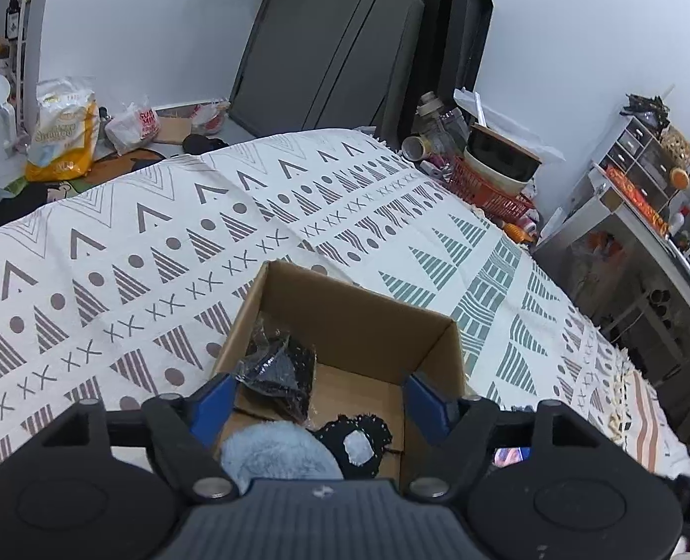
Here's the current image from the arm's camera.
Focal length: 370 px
Along the optical axis, what's the offset from pixel (x=254, y=400) to pixel (x=490, y=172)? Use a full sentence. Answer: The difference in camera distance, pixel (x=490, y=172) minus pixel (x=254, y=400), is 383mm.
Say which is more distant from the camera: pixel (x=61, y=310) or pixel (x=178, y=239). Use a full sentence. Answer: Between pixel (x=178, y=239) and pixel (x=61, y=310), the one that lies farther from the camera is pixel (x=178, y=239).
Under 440mm from the camera, pixel (x=207, y=373)? Write 1 for yes and 0 for no. Answer: 1
Which one is closer to the lens, pixel (x=356, y=522) or pixel (x=263, y=50), in this image? Use a full sentence. Answer: Of pixel (x=263, y=50) and pixel (x=356, y=522), the one nearer the lens is pixel (x=356, y=522).
I'd like to know the distance between pixel (x=356, y=522) and pixel (x=490, y=172). Use a full sentence. Answer: Pixel (x=356, y=522) and pixel (x=490, y=172) are 702mm apart.
What distance is there between pixel (x=61, y=310) and pixel (x=207, y=373)? Use a full sentence. Answer: Measured point to point, pixel (x=61, y=310) and pixel (x=207, y=373) are 144mm apart.
